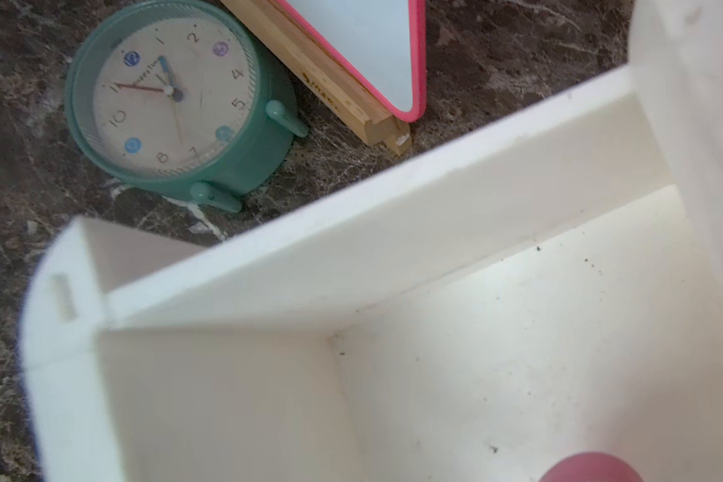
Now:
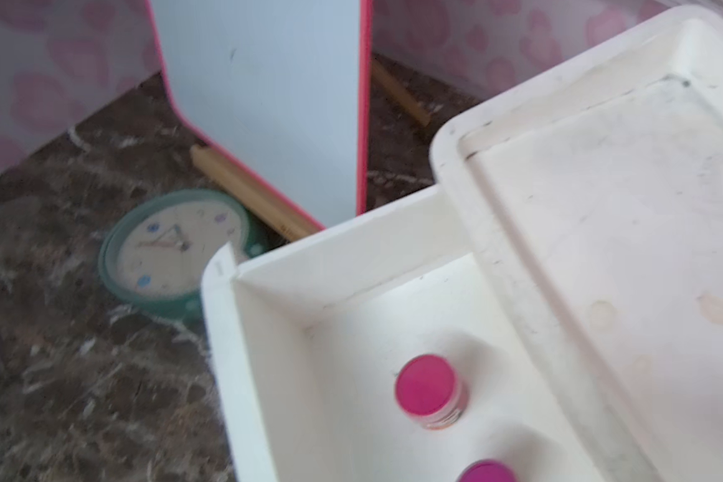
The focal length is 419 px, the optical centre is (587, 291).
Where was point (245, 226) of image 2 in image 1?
[255, 67]
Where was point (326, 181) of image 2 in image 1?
out of view
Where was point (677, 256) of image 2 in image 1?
out of view
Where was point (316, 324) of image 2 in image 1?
[349, 325]
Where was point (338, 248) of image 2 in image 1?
[366, 236]
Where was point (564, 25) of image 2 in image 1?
out of view
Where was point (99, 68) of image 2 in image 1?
out of view
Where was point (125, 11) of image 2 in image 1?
out of view
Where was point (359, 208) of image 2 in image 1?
[416, 57]
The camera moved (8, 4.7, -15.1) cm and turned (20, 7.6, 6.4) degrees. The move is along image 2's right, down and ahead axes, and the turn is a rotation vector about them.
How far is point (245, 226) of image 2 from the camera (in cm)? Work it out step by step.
Match in image 1: (255, 67)
Lens distortion: small, but non-square pixels can throw off triangulation
Depth ≈ 42.2 cm
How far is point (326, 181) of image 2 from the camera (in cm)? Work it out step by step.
Match in image 1: out of view, so can't triangulate
Depth ≈ 38.0 cm
